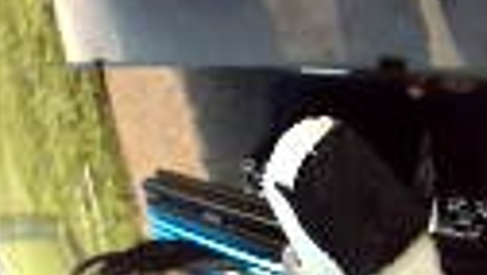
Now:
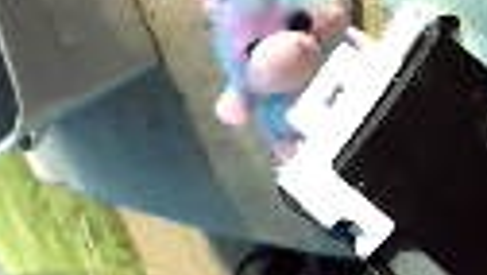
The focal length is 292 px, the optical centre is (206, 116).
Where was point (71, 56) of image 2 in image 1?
out of view
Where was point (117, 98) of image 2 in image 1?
out of view
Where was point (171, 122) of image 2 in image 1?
out of view
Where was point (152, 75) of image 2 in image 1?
out of view
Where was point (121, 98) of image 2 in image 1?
out of view
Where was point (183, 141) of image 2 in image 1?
out of view
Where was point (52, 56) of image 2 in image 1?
out of view
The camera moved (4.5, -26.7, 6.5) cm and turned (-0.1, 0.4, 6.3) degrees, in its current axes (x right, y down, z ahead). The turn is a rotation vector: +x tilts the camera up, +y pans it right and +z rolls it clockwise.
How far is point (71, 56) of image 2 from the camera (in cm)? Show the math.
In image 1: out of view, so can't triangulate
Depth: about 21.9 cm
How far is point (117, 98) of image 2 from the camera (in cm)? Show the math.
In image 1: out of view, so can't triangulate
Depth: about 38.2 cm
